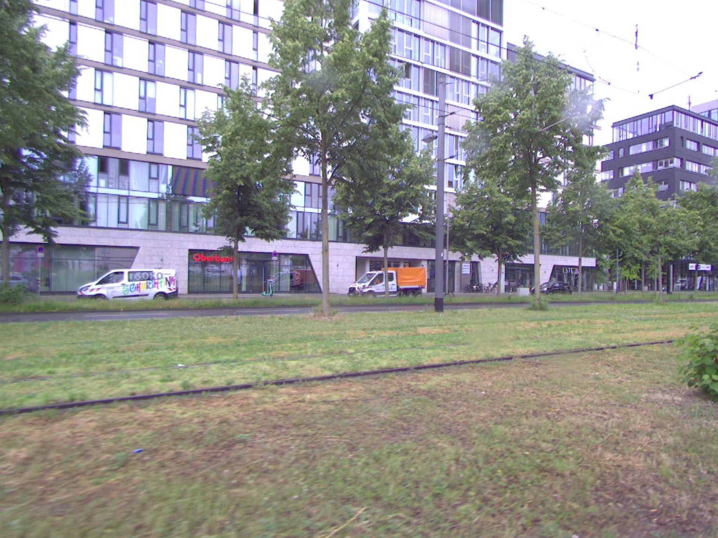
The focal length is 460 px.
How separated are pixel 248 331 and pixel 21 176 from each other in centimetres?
1696

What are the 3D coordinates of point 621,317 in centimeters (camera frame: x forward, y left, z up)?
(1515, -883, -156)

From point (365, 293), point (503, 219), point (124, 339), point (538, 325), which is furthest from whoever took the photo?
point (503, 219)

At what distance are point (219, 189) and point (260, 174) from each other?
6.89m

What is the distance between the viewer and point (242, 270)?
129ft

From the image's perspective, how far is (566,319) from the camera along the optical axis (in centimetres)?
1384

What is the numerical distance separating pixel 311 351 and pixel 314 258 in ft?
112

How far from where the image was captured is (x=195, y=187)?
121 ft

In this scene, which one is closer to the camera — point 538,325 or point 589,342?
point 589,342

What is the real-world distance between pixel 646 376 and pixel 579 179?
3655cm

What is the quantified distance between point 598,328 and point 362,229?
18.5 m

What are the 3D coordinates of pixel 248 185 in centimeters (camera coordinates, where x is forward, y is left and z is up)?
(2403, 579, 422)

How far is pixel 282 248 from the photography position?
40258mm

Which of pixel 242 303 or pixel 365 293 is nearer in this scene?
pixel 242 303

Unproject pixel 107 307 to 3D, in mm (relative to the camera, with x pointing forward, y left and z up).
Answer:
(21002, 11490, -1694)

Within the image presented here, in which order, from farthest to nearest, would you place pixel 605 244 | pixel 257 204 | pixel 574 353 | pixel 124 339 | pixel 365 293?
pixel 605 244
pixel 365 293
pixel 257 204
pixel 124 339
pixel 574 353

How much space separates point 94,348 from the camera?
782cm

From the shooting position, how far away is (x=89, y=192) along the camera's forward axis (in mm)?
33645

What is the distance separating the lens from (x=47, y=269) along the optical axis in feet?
106

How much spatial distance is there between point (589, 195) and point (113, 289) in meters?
36.4

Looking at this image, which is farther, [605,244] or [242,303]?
[605,244]

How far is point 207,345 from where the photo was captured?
8104 millimetres

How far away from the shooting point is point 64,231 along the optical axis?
32407mm
